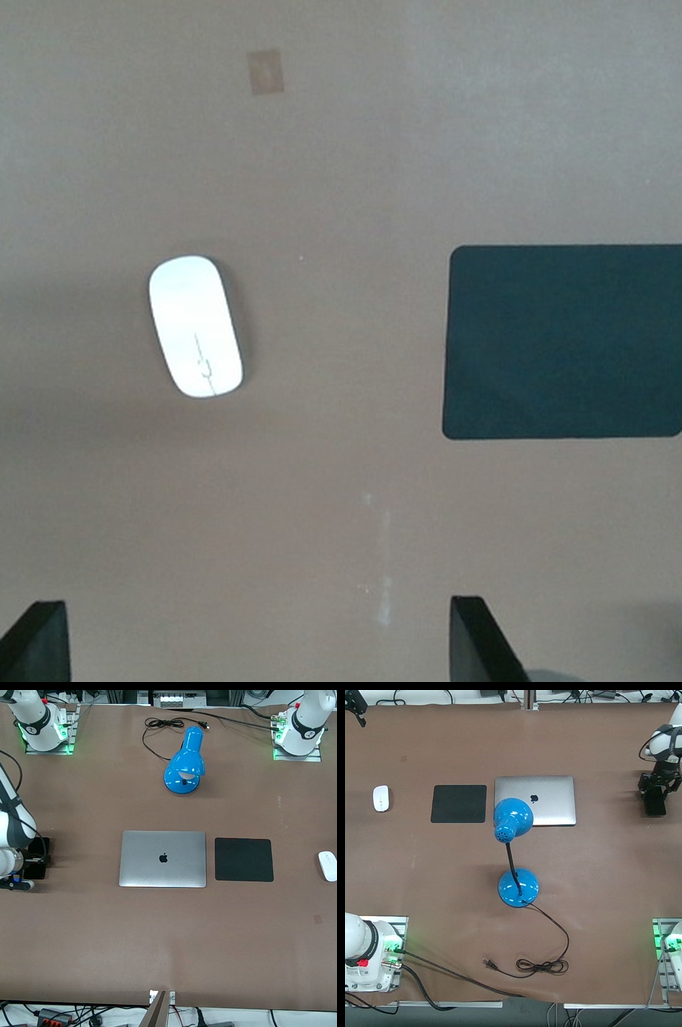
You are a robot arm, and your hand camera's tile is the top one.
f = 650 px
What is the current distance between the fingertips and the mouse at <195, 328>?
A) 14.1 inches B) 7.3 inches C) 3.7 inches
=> A
